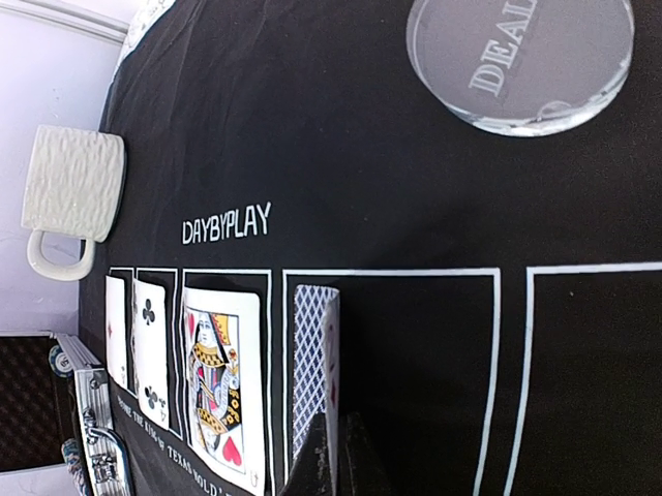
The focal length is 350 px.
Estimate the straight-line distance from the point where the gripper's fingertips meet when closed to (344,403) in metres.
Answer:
0.007

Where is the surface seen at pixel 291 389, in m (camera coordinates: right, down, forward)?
(-0.014, 0.048, 0.110)

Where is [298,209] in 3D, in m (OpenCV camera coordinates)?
(-0.011, -0.012, 0.115)

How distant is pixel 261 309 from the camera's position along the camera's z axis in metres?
0.12

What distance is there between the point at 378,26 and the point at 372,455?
123mm

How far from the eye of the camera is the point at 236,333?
128 mm

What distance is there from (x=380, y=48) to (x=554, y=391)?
10.7cm

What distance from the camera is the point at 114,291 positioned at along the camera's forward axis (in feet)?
0.78

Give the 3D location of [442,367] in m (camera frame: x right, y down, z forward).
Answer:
(0.026, 0.029, 0.079)

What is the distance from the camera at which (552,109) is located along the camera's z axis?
6.3cm

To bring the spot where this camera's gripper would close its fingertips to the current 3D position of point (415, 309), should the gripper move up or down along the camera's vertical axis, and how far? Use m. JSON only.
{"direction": "up", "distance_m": 0.036}

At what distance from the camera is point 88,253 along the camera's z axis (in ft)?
0.87

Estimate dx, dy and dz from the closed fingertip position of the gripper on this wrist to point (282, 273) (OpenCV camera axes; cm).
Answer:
(-1.8, -4.3, 2.3)

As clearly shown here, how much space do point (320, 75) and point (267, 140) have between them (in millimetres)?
32

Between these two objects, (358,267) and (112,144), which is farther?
(112,144)

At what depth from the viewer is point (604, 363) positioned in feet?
0.18

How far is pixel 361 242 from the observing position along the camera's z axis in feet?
0.32

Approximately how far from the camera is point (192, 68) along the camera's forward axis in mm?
189

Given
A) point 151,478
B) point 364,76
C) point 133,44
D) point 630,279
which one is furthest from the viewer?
point 133,44

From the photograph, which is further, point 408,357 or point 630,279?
point 408,357

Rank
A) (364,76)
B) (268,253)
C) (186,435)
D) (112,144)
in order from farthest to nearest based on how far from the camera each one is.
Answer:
(112,144), (186,435), (268,253), (364,76)

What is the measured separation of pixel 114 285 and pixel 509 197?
0.27 metres

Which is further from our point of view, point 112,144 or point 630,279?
point 112,144

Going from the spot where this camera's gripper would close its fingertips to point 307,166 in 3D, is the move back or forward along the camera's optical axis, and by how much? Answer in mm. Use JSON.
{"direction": "forward", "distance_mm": 21}

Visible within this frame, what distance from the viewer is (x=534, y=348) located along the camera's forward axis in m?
0.07

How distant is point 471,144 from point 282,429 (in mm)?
107

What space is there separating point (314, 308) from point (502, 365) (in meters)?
0.06
